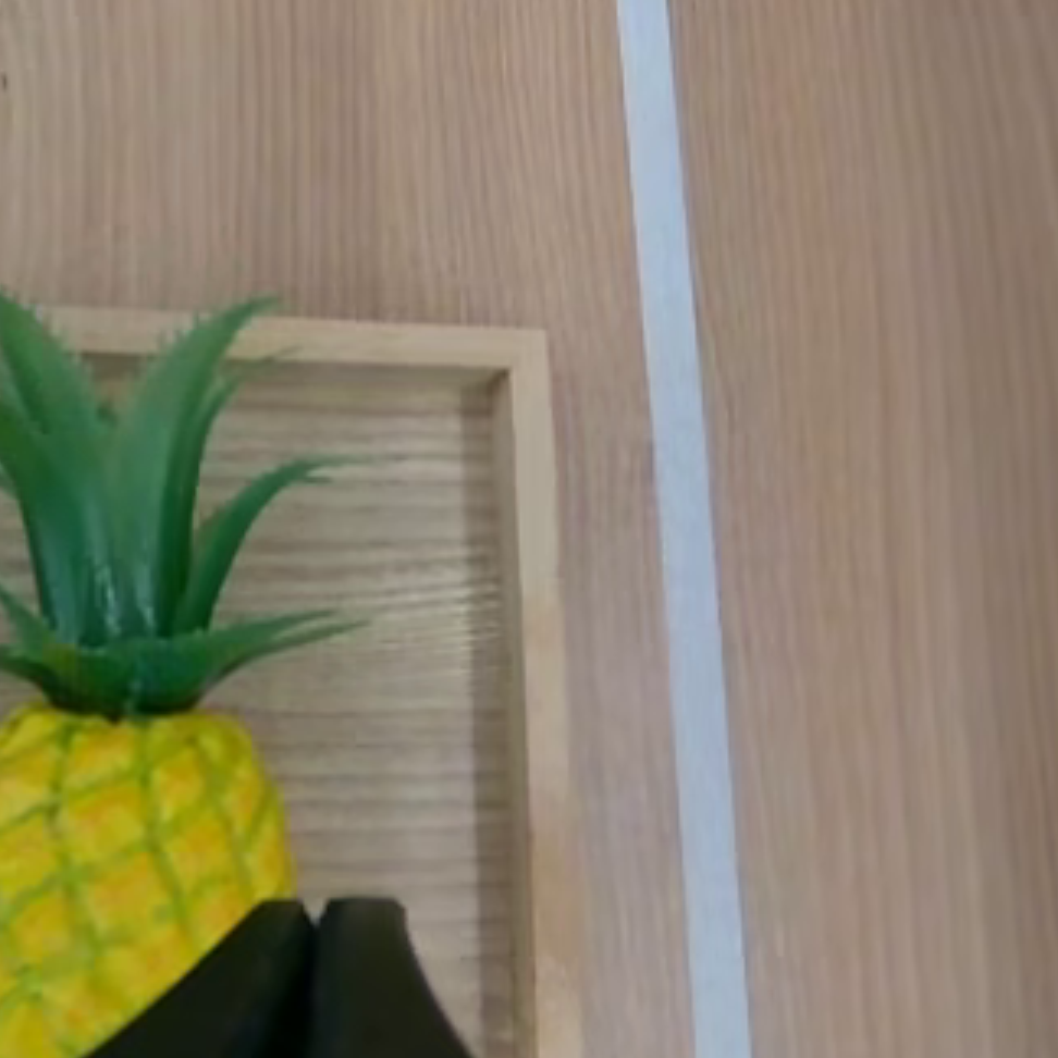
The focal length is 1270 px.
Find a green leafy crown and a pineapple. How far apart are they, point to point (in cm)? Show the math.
Green leafy crown: at (102, 478), depth ~ 18.2 cm
Pineapple: at (102, 837), depth ~ 17.0 cm
Difference across the image ~ 5.0 cm
Depth difference = 18.2 - 17.0 = 1.2 cm
Straight-line distance = sqrt(difference across the image**2 + depth difference**2) = sqrt(5.0**2 + 1.2**2) = 5.1 cm
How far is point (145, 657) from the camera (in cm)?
18.1
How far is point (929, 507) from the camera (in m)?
0.28
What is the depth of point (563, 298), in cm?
26.6
